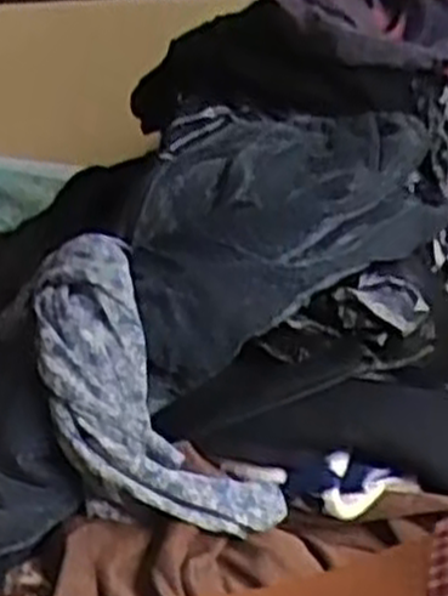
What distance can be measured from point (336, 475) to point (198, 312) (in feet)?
0.63

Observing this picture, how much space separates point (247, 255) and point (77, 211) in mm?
561

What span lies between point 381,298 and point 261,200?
134 mm

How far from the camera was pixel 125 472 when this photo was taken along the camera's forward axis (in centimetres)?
73.6

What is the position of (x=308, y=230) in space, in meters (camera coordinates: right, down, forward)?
(0.068, -0.054, 0.795)

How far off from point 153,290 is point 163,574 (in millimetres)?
225

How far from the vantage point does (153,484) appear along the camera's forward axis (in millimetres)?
738

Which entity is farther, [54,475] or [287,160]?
[287,160]

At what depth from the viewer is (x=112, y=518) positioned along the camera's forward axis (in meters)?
0.78

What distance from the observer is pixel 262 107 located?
1161mm

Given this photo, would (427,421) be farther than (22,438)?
Yes

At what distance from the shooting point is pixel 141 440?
0.75 m

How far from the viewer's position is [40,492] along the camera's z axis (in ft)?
2.48

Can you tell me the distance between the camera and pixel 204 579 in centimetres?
74.5

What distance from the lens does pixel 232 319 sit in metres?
0.77

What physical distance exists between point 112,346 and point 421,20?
558mm

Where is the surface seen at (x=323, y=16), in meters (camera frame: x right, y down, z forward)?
(0.105, -0.300, 1.087)

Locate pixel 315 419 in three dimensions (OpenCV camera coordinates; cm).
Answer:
(7.9, 10.6, 83.7)

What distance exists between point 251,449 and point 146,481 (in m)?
0.12

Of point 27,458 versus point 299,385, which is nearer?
point 27,458

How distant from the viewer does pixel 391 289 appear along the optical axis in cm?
85.6
